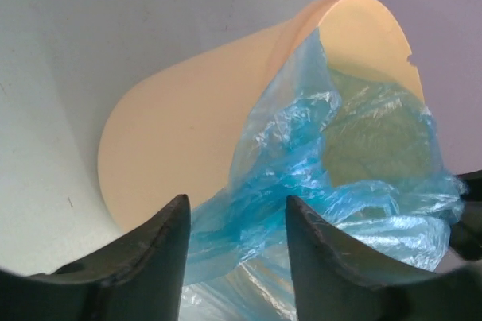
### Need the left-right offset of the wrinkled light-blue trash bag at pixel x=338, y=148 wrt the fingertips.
3.5 inches to the right

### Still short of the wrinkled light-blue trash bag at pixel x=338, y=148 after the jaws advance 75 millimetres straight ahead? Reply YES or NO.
YES

